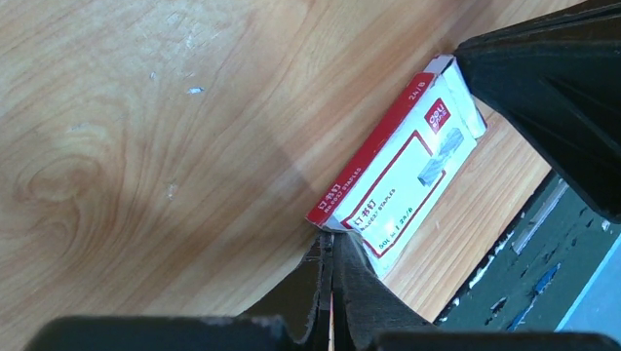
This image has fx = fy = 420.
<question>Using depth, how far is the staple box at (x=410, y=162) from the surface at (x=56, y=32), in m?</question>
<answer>Roughly 0.109 m</answer>
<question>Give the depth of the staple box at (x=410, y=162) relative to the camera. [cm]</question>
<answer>Roughly 14.9 cm</answer>
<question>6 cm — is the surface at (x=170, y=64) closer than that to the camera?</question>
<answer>No</answer>
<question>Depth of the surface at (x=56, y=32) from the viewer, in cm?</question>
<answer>Roughly 9.6 cm</answer>
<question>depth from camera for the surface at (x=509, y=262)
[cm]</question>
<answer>Roughly 22.7 cm</answer>
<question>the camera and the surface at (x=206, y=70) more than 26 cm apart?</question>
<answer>No</answer>
